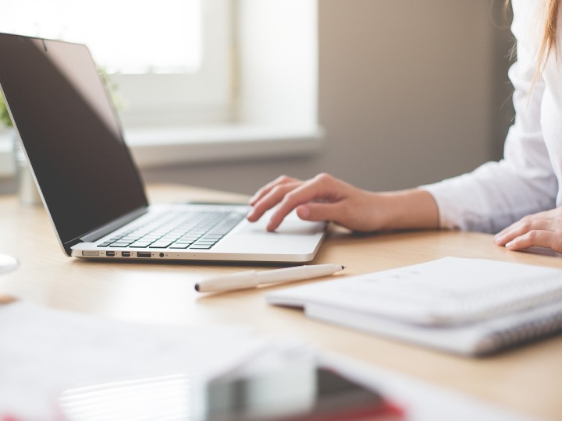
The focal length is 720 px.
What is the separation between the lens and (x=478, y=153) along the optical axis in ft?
6.81

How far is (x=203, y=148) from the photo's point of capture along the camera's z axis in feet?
5.26

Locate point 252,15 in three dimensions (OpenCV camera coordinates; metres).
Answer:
(-0.08, -0.52, 1.90)

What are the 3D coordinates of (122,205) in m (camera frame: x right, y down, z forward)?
(-0.22, -0.01, 1.00)

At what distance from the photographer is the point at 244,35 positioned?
1.94 metres

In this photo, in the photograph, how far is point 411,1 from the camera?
191cm

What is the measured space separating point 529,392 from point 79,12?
152 centimetres

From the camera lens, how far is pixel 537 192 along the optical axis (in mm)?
1089

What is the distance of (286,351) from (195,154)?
1.19 m

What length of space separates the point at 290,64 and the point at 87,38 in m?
0.50

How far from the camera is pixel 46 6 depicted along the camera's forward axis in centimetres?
163

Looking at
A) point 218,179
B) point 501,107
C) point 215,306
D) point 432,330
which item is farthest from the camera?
point 501,107

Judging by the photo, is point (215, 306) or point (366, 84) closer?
point (215, 306)

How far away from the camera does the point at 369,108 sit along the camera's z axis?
6.13ft

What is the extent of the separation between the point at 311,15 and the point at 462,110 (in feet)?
1.84

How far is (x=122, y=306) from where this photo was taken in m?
0.60

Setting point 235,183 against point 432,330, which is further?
point 235,183

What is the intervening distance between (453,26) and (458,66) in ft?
0.36

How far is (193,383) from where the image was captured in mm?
389

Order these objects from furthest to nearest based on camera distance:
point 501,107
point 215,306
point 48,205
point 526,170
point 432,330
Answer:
point 501,107, point 526,170, point 48,205, point 215,306, point 432,330

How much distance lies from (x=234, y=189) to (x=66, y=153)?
85 cm

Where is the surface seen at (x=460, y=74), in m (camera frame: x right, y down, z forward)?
(0.50, -0.38, 2.01)
